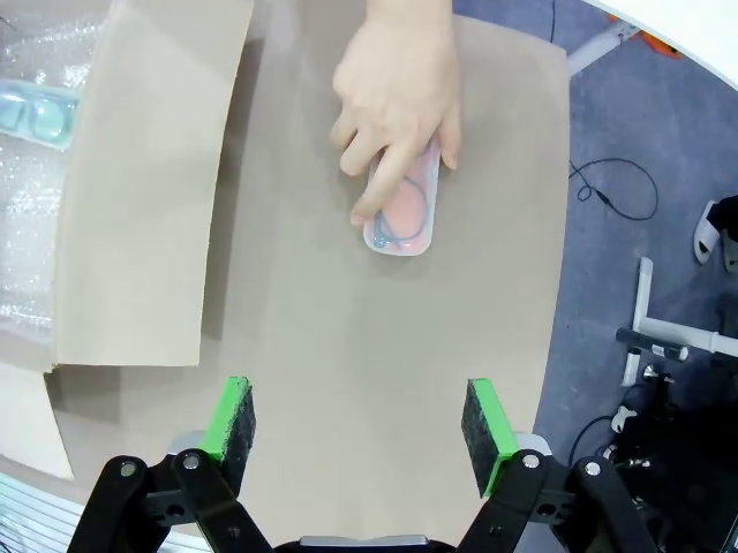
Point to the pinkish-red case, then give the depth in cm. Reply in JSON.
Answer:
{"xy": [405, 214], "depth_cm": 36.2}

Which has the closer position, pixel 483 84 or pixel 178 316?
pixel 178 316

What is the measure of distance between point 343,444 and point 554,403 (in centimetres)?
117.7

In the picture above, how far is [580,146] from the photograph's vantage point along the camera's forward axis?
4.172ft

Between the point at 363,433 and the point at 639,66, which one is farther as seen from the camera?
the point at 639,66

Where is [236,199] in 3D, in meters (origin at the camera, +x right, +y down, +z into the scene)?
(-0.121, -0.077, 0.364)

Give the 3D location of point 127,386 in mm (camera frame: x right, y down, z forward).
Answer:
(-245, 104, 365)

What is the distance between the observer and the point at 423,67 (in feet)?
0.904

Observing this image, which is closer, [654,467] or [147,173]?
[147,173]

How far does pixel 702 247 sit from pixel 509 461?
184.4 cm

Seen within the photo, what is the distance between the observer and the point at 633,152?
1294mm

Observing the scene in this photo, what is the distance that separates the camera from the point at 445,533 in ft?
1.347

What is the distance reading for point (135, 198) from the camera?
0.932ft

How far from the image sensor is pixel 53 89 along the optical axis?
1.017ft

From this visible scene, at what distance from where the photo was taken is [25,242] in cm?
33.7

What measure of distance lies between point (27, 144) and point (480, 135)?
488 millimetres

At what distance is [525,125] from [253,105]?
0.269m

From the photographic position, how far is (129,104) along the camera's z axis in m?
0.270
